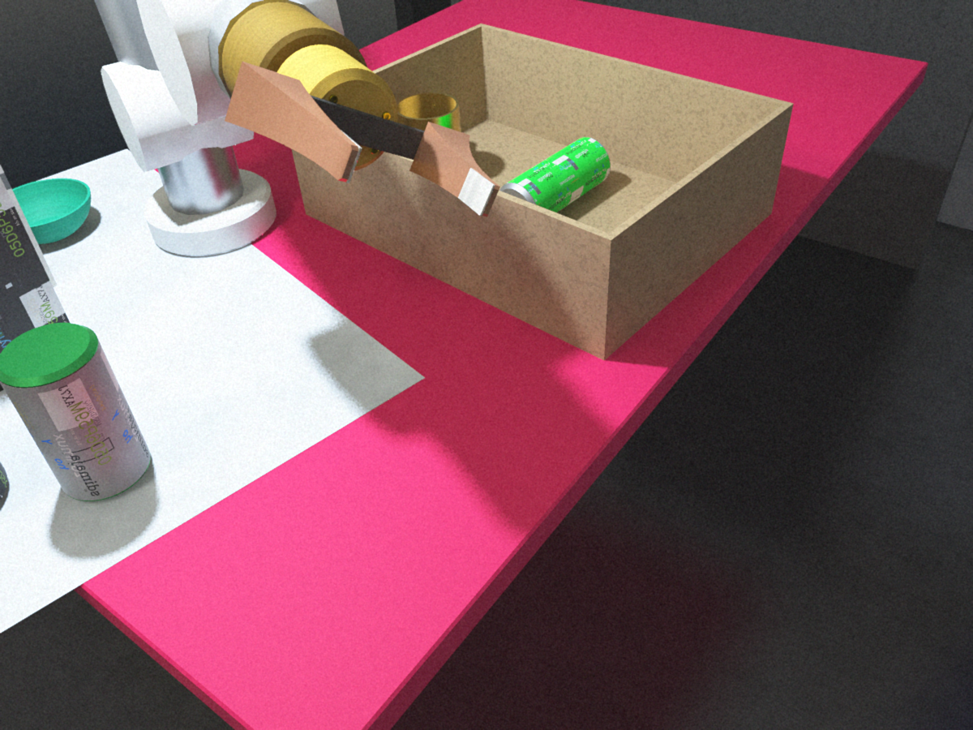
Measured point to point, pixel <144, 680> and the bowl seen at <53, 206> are 0.702 m apart.
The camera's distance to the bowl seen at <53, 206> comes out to 0.932 m.
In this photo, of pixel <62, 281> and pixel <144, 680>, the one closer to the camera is pixel <62, 281>.
